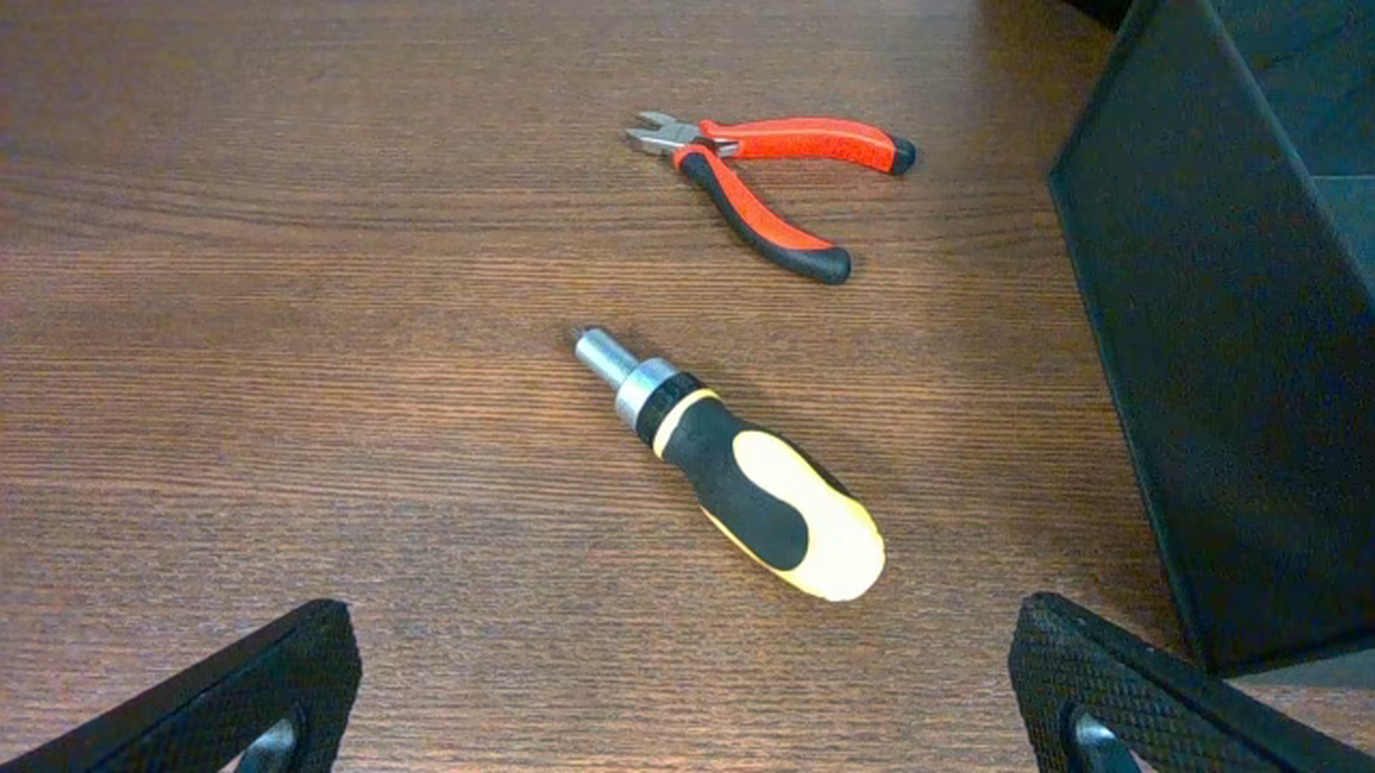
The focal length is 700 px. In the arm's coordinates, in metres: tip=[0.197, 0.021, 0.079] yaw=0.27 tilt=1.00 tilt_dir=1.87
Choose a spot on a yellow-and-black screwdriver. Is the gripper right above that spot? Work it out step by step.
Yellow-and-black screwdriver: at (785, 512)
Going straight down, the gripper lands at: (697, 715)
Gap right in the picture ≈ 0.022 m
Gap up in the picture ≈ 0.043 m
Picture right, in the arm's axes = (cos(yaw), sin(yaw)) = (cos(0.27), sin(0.27)) = (0.964, 0.267)
Picture up, in the arm's axes = (-sin(yaw), cos(yaw)) = (-0.267, 0.964)
Move = gap right × picture right + gap up × picture up = 0.022 × (0.964, 0.267) + 0.043 × (-0.267, 0.964) = (0.010, 0.047) m
New position = tip + move = (0.197, 0.021) + (0.010, 0.047) = (0.207, 0.068) m
Distance to move = √(0.010² + 0.047²) = 0.048 m
Lined up (within 0.02 m)? 0.048 ≥ 0.02, so no
